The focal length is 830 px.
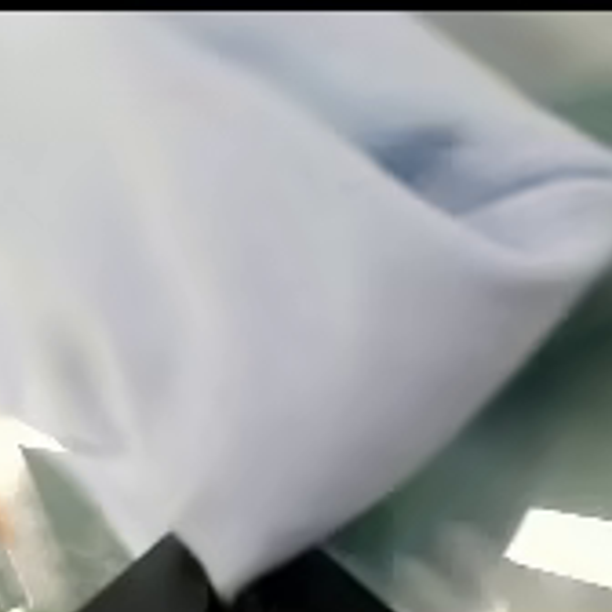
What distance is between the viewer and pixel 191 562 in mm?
150

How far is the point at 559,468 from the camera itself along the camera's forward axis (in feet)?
0.522

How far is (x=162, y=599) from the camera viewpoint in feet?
0.433

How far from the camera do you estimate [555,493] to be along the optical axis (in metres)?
0.162

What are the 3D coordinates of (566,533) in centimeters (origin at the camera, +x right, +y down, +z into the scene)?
(4.9, 4.4, 16.2)

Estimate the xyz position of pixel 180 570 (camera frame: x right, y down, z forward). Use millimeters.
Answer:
(-22, 47, 145)

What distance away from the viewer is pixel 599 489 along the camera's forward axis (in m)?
0.154

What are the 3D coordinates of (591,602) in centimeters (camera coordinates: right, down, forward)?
(5.5, 5.7, 16.3)

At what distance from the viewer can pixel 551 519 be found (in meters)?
0.164

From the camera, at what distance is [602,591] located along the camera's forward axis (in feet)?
0.527

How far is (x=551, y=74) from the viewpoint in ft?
0.444

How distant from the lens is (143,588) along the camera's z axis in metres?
0.136
